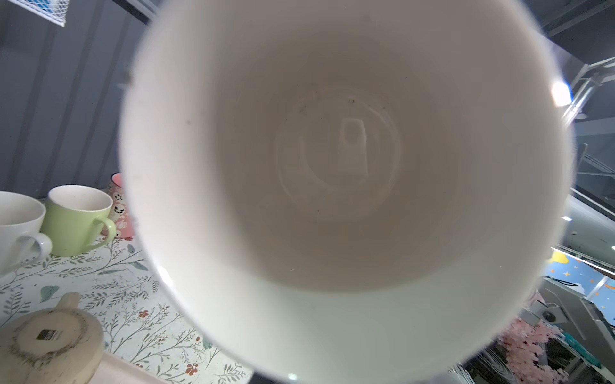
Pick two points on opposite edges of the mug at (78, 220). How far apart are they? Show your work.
Real size ~ 12.1 cm
Edge pixels: (78, 185), (78, 254)
Size in the image = 254 - 185 = 69 px
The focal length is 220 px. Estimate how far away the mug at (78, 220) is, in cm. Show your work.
Distance = focal length * real size / size in the image = 220 * 12.1 / 69 = 38.6 cm
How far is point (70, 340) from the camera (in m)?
0.23
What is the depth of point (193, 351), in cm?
37.2
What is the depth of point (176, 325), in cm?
39.4
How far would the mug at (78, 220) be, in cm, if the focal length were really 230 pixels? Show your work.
Distance = focal length * real size / size in the image = 230 * 12.1 / 69 = 40.3 cm
